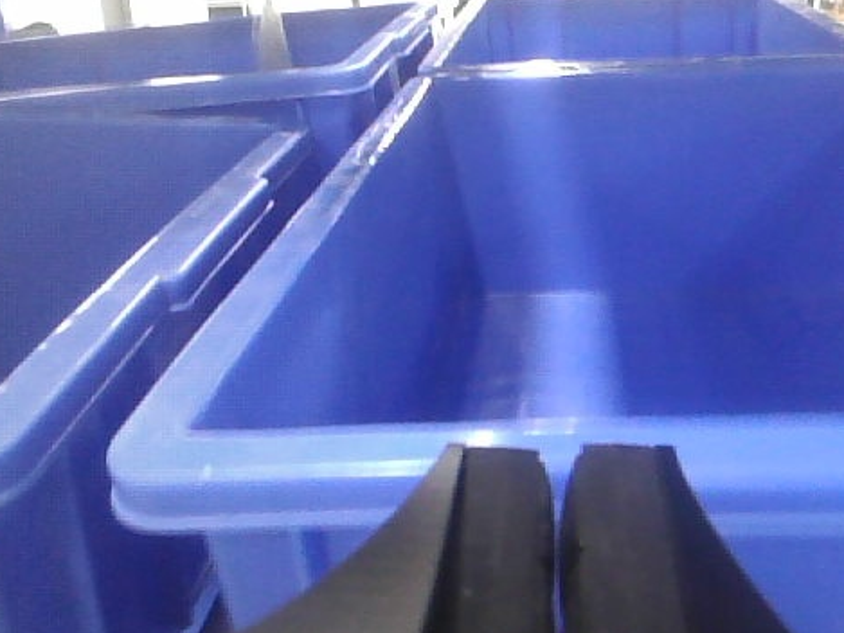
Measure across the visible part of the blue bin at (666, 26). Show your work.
Actual size ≈ 34.2 cm
Edge pixels: (445, 35), (832, 20)
Size in the image = √((832 - 445)² + (35 - 20)²) = 387 px
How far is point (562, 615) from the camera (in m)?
0.09
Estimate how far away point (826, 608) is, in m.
0.23
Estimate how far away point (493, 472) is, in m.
0.11
